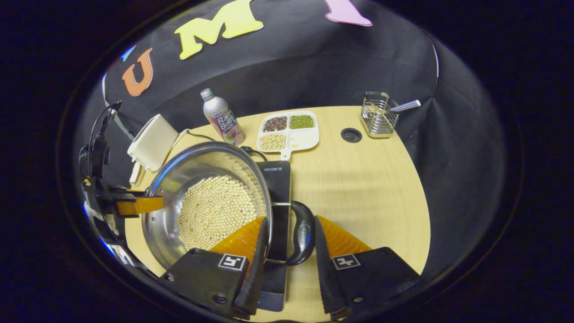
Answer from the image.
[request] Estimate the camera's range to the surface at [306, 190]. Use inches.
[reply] approx. 11.0in
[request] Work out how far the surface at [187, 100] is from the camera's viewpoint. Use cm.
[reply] approx. 47.0cm
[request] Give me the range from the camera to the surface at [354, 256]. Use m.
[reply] approx. 0.064m
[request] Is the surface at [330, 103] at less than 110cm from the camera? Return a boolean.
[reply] true
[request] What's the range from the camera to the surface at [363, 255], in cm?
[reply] approx. 6.4cm
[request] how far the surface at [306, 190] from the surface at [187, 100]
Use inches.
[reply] approx. 25.5in
